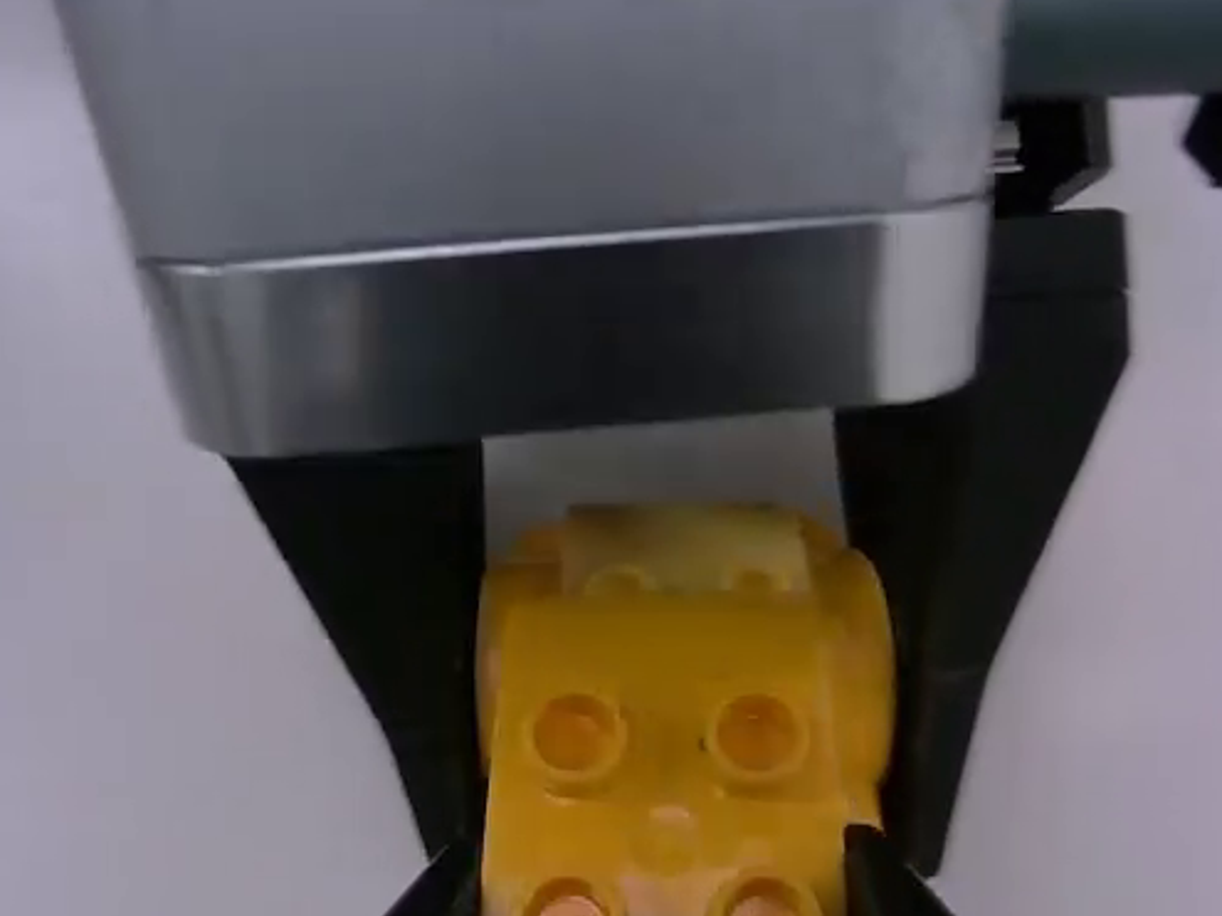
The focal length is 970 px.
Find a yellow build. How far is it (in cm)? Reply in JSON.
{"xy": [685, 662], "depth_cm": 9.7}
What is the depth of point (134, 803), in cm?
15.2
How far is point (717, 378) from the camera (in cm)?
7.4
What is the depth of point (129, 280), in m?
0.21
